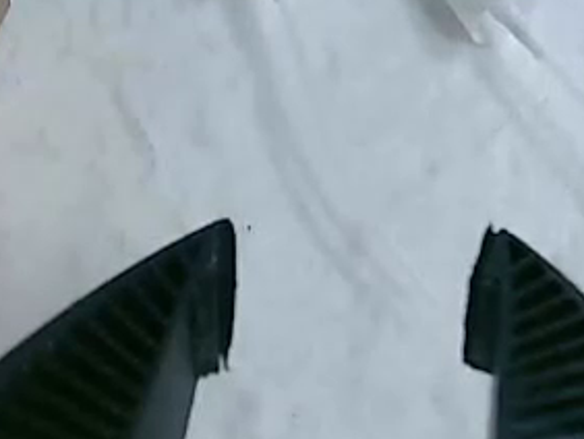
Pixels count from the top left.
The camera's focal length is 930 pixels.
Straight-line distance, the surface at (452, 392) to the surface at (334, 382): 1.1 inches.
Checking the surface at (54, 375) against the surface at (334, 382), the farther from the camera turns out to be the surface at (334, 382).
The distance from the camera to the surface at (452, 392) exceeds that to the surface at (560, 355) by 4.3 inches.
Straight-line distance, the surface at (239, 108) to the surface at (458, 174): 2.4 inches.
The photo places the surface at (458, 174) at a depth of 9.7 inches.
